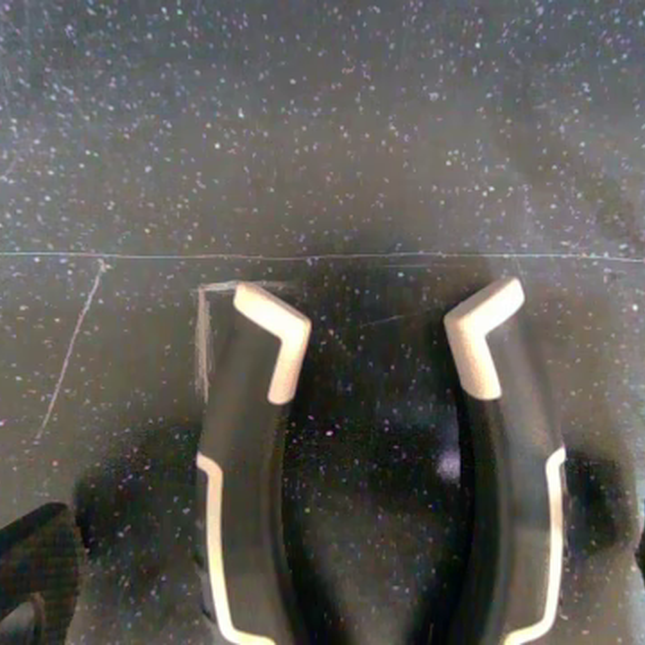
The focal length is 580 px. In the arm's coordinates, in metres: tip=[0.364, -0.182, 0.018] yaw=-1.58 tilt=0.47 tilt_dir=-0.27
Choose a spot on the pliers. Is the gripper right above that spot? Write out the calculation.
Pliers: pixel (509, 592)
Going straight down, the gripper lands at: (347, 529)
Offset right in the image: about 0.023 m
Offset up in the image: about -0.004 m
Image right, in the arm's axes = (cos(yaw), sin(yaw)) = (cos(-1.58), sin(-1.58)) = (-0.009, -1.000)
Image up, in the arm's axes = (-sin(yaw), cos(yaw)) = (1.000, -0.009)
Move = offset right * image right + offset up * image up = 0.023 * (-0.009, -1.000) + (-0.004) * (1.000, -0.009) = (-0.004, -0.023) m
Target = tip + move = (0.364, -0.182) + (-0.004, -0.023) = (0.360, -0.205) m
Distance to move = sqrt((-0.004)^2 + (-0.023)^2) = 0.023 m
Lined up (within 0.02 m)? 0.023 >= 0.02, so no
